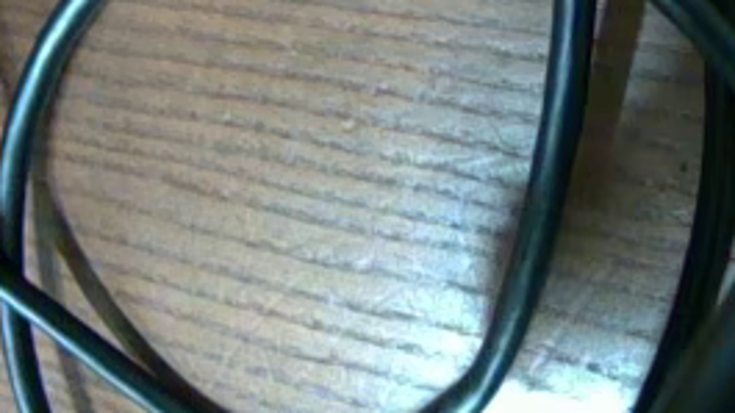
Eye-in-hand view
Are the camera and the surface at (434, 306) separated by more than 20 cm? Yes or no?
no
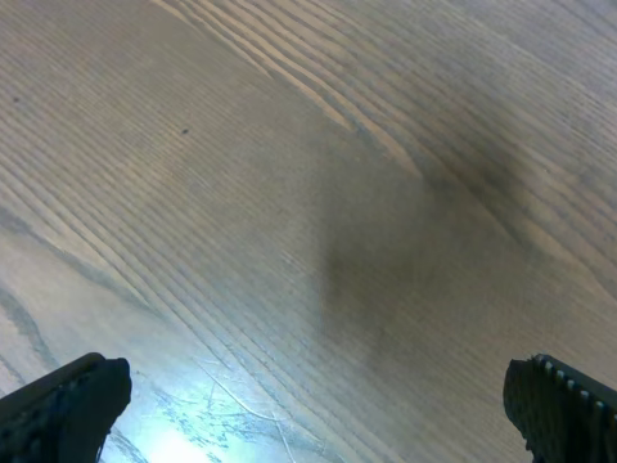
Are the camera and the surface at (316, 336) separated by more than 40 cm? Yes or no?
no
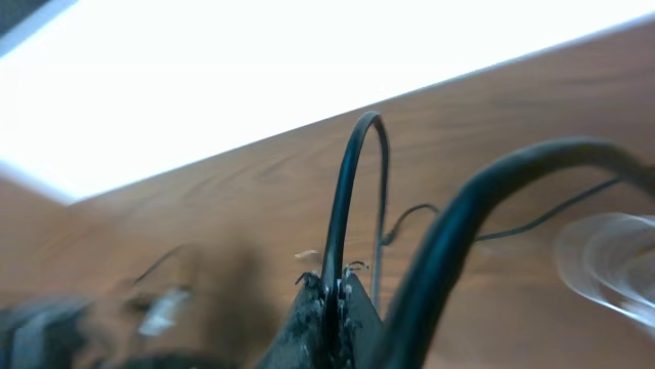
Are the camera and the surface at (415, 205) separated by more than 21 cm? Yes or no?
yes
